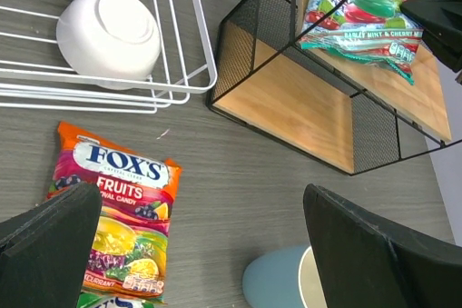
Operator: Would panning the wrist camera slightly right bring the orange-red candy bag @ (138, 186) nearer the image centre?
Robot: no
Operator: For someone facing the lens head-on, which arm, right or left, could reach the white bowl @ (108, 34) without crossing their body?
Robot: right
